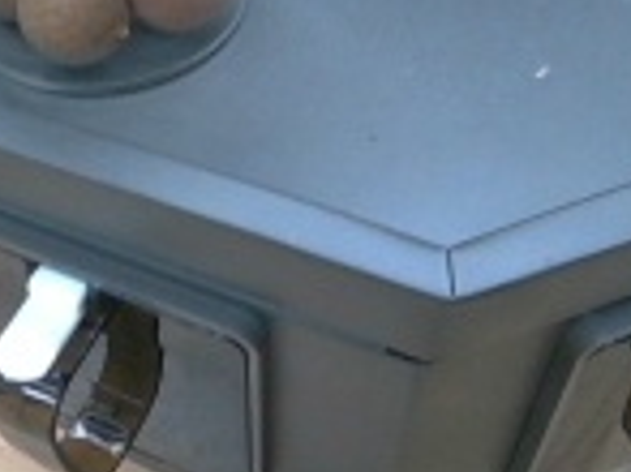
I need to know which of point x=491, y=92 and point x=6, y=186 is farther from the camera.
point x=491, y=92
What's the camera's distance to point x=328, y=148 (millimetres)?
185 millimeters
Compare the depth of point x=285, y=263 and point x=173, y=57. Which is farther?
point x=173, y=57
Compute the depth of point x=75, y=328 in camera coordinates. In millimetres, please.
179 millimeters
